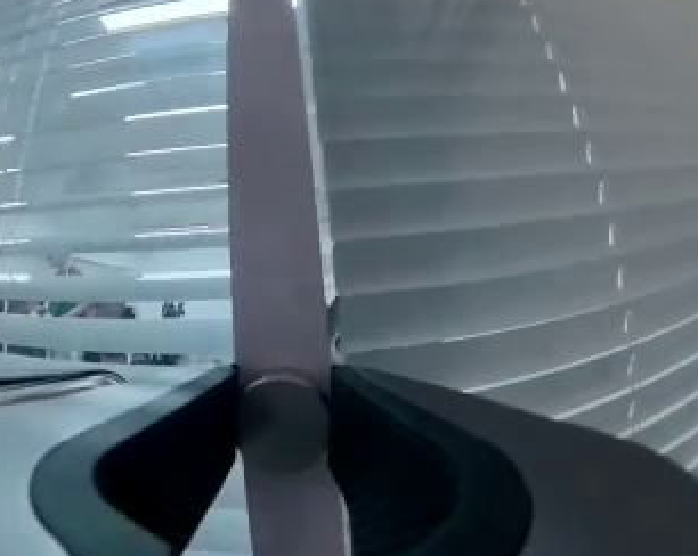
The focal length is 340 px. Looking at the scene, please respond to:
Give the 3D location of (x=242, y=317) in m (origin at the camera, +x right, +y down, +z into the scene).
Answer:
(-0.034, 0.014, 0.110)

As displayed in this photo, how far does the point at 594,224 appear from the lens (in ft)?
0.555

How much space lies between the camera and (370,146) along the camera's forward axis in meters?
0.156

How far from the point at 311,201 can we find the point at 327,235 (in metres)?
0.038

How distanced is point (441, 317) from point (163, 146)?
158 millimetres

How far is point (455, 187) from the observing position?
160 millimetres

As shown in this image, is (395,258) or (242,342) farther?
(395,258)

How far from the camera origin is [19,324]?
0.442 feet

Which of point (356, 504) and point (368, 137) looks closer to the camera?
point (356, 504)

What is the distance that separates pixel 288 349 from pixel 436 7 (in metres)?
0.205

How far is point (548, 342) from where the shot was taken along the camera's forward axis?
0.530ft

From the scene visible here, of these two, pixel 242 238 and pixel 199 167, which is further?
pixel 199 167

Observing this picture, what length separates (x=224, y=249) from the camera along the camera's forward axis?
0.499ft

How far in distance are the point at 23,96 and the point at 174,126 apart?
0.397ft

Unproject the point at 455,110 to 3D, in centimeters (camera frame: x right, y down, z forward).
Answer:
(5.8, -8.3, 16.4)

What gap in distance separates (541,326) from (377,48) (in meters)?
0.163

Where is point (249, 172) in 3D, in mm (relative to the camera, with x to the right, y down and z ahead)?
(-32, -35, 106)

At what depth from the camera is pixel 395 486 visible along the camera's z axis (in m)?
0.083

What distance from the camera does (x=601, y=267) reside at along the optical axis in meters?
0.168

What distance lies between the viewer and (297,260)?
11.2 centimetres
